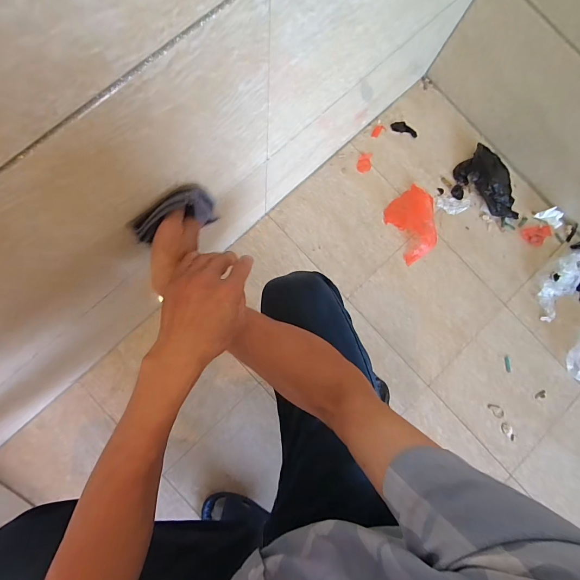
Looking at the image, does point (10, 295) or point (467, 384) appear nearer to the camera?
point (10, 295)

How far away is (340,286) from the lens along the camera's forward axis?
800 mm

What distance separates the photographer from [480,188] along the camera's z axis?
84.3cm

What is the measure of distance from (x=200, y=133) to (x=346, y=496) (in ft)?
1.502

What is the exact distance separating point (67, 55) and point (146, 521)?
0.385 m

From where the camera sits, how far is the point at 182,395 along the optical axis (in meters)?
0.310

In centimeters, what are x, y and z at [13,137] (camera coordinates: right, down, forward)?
(-17.9, -9.8, 20.7)

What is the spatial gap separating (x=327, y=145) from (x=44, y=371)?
28.52 inches

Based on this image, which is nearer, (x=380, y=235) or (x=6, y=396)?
(x=6, y=396)

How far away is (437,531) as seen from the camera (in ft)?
0.710

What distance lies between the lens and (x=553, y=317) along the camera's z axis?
2.695ft

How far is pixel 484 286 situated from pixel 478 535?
76.1cm

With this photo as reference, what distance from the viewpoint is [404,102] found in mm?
865

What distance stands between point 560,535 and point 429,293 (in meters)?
0.682

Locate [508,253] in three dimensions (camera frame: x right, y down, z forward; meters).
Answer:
(0.575, -0.095, 0.846)

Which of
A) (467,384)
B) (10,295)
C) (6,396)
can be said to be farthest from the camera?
(467,384)

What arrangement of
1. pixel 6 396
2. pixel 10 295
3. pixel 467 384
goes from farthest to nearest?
pixel 467 384 → pixel 6 396 → pixel 10 295

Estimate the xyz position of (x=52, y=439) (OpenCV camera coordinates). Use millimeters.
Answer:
(-530, 334, 718)

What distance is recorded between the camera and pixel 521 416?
809 millimetres

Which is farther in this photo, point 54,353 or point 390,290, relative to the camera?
point 390,290

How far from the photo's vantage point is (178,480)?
0.730 metres

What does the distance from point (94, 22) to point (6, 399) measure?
60.0cm

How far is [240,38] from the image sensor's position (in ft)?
0.938
